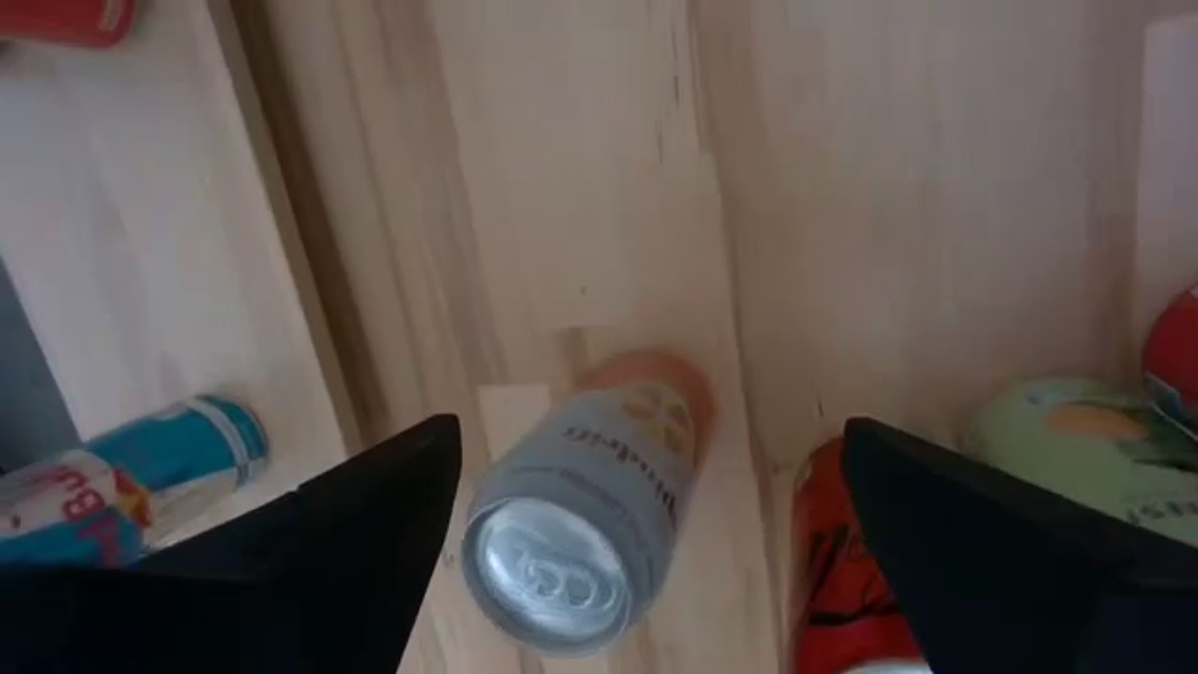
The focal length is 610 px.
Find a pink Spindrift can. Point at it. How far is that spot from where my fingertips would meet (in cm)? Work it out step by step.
Where the fingertips would meet: pixel (659, 449), depth ≈ 11.0 cm
Pink Spindrift can: pixel (583, 506), depth ≈ 17.0 cm
Forward = object depth − fingertip depth = 17.0 − 11.0 = 6.0 cm
Right of the fingertips ≈ -1.6 cm
Down from the fingertips ≈ 2.7 cm
Total distance = √(forward² + right² + down²) = √(6.0² + (-1.6)² + 2.7²) = 6.8 cm
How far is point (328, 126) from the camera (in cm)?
29.2
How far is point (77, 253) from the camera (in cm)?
30.5
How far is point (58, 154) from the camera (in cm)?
28.8
